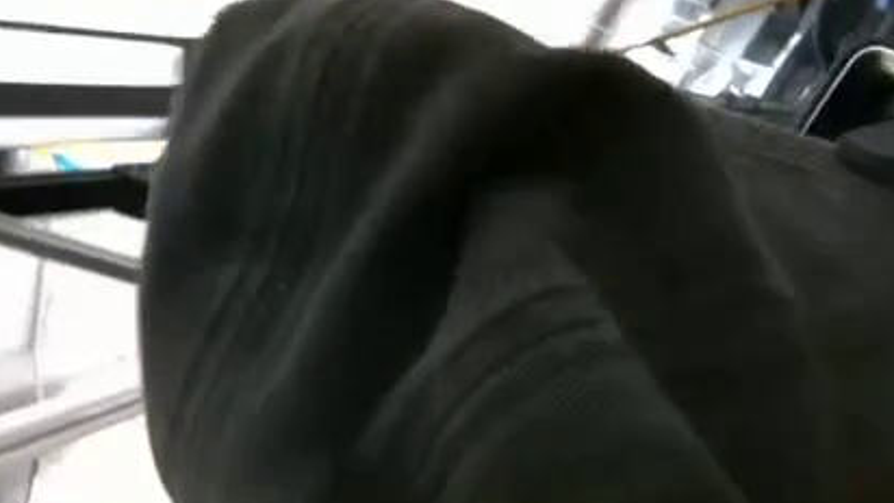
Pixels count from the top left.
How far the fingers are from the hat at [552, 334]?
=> ~31 millimetres
